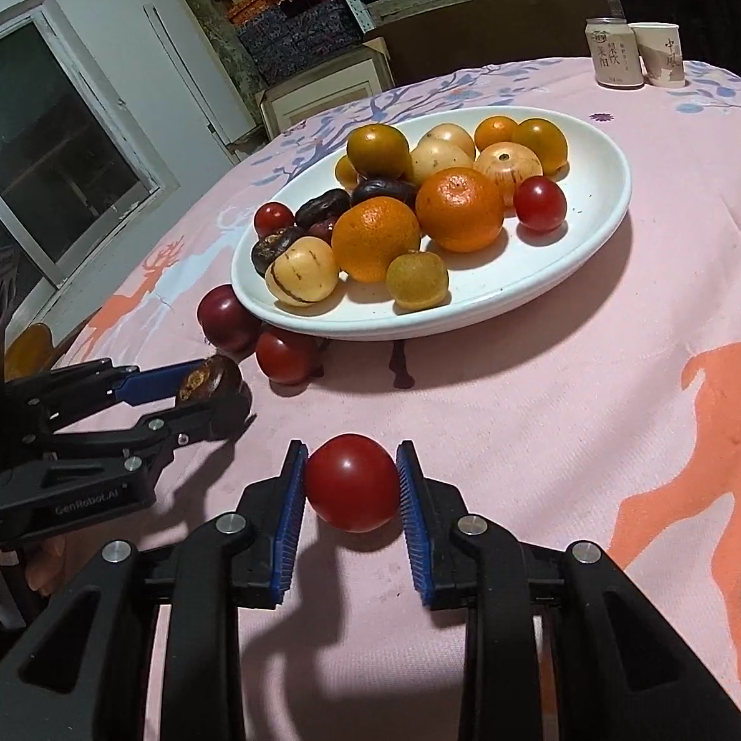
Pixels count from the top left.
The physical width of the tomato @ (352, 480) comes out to 28 millimetres.
